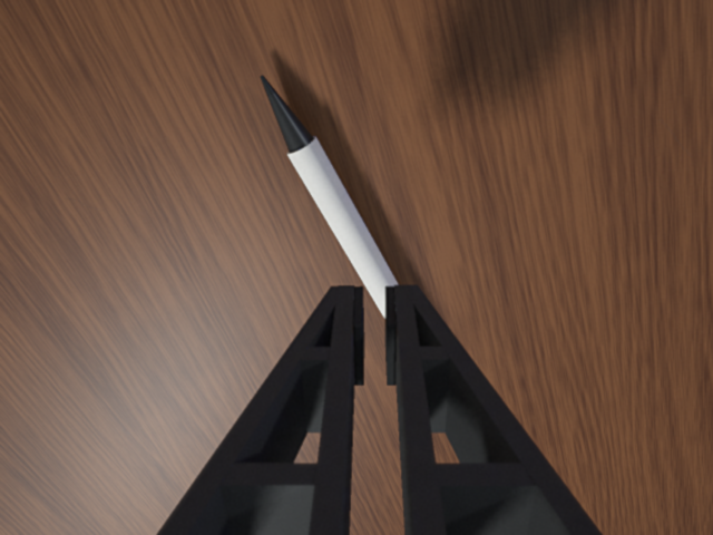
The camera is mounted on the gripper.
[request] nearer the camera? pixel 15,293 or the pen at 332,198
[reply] the pen at 332,198
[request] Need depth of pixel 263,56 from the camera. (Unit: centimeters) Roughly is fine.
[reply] 12 cm
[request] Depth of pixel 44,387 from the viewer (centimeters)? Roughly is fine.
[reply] 18 cm
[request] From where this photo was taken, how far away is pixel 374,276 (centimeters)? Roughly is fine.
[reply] 14 cm
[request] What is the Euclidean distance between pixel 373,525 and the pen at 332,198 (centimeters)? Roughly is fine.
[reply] 14 cm
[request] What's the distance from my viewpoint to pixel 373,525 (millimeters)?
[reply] 212 mm
